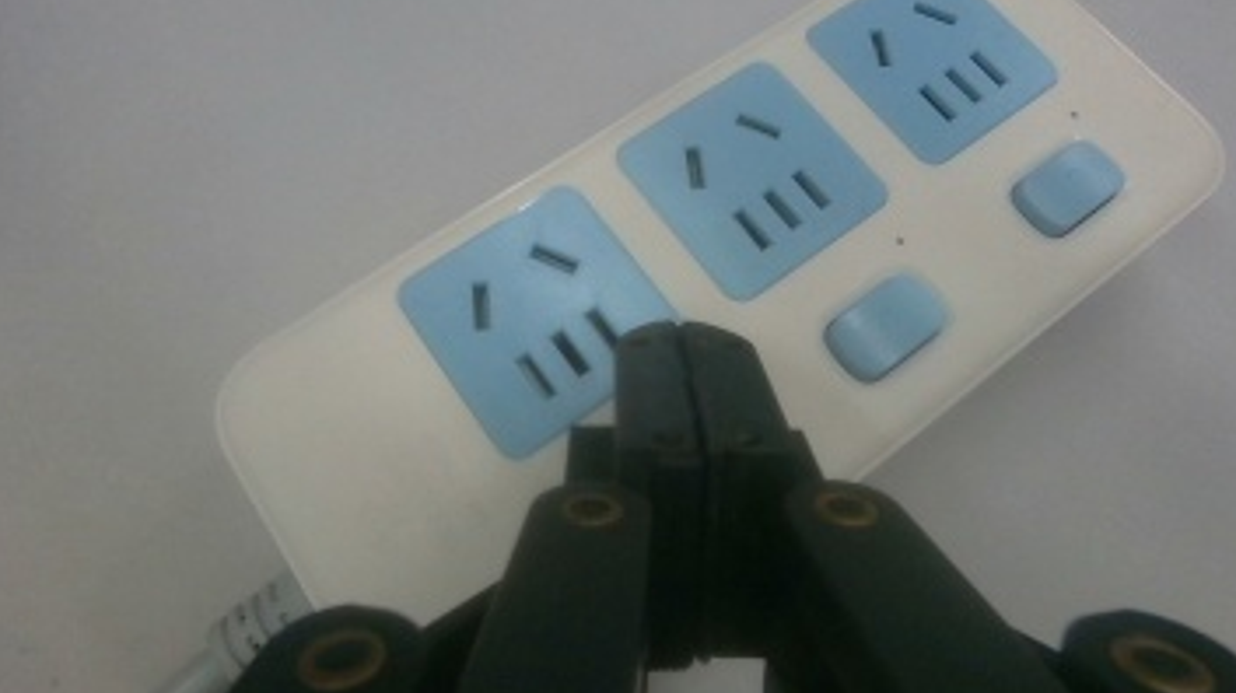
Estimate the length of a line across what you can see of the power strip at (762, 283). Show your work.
Actual span ≈ 16.3 cm
Edges: (296, 573), (1129, 57)
Span in the image = √((1129 − 296)² + (573 − 57)²) = 980 px
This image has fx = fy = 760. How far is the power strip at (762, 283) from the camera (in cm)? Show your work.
Distance from the camera = focal length × actual span ÷ span in the image = 760 × 16.3 ÷ 980 = 12.6 cm
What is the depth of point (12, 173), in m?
0.157
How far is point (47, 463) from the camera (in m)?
0.139
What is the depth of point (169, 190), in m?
0.157
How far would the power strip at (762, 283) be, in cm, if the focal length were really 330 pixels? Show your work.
Distance from the camera = focal length × actual span ÷ span in the image = 330 × 16.3 ÷ 980 = 5.5 cm
